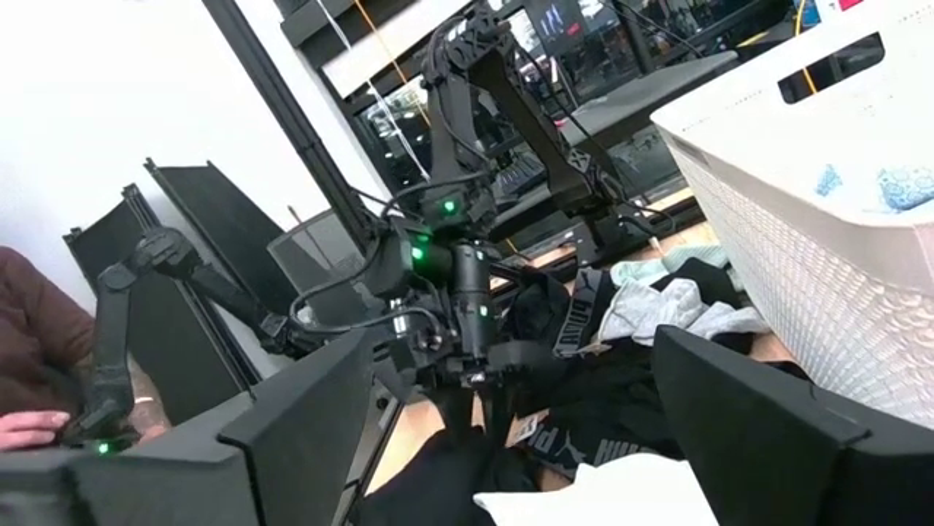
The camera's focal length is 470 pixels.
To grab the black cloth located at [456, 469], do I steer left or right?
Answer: Going by the photo, left.
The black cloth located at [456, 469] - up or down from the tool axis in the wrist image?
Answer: Move the hand down.
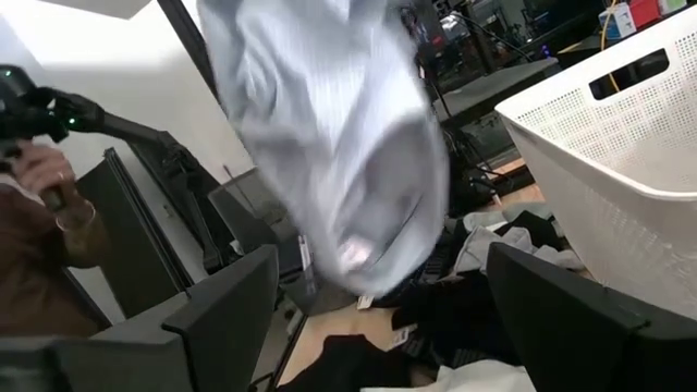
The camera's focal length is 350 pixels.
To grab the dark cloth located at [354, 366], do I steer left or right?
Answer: Going by the photo, left.
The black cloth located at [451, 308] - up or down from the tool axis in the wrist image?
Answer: Move the hand down.
